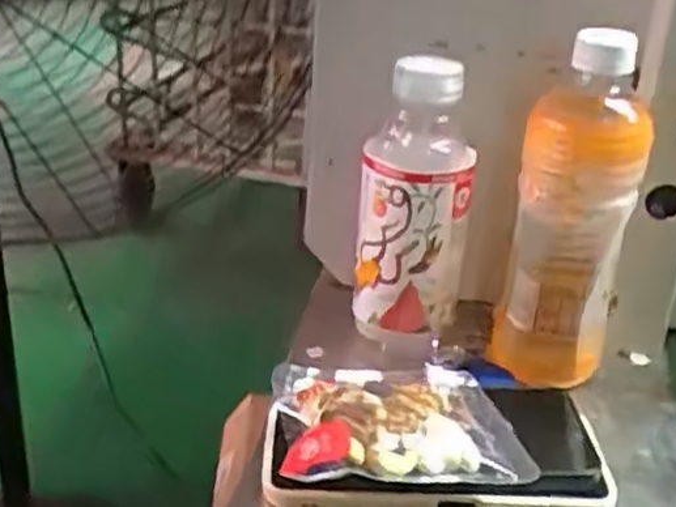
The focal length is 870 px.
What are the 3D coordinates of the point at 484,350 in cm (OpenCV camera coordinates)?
(9.4, 6.3, 56.7)

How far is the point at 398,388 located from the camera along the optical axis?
0.452m

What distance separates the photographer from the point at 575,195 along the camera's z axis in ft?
1.540

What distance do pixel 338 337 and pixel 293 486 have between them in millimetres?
243

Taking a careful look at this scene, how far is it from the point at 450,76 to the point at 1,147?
57.6cm

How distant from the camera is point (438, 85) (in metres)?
0.492

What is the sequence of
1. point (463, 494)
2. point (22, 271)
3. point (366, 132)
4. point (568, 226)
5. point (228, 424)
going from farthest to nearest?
1. point (228, 424)
2. point (22, 271)
3. point (366, 132)
4. point (568, 226)
5. point (463, 494)

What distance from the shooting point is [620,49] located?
43.9cm

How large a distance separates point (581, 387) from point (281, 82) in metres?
1.304

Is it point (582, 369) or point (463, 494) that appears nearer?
point (463, 494)

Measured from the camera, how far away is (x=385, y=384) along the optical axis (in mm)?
455

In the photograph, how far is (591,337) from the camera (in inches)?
20.29

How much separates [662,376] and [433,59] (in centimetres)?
25.3

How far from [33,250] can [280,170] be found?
1.029 m

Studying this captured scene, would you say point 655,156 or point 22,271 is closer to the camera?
point 655,156

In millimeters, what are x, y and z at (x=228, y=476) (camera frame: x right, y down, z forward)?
(-173, 352, 1371)

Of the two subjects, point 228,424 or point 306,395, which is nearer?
point 306,395

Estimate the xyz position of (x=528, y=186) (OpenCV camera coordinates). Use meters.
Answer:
(0.102, -0.036, 0.472)

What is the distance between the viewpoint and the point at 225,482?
137.0 cm

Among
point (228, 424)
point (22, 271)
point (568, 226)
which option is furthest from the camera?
point (228, 424)

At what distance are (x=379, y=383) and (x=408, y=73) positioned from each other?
6.78 inches

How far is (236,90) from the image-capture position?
1941mm

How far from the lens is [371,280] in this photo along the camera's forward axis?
0.539 metres
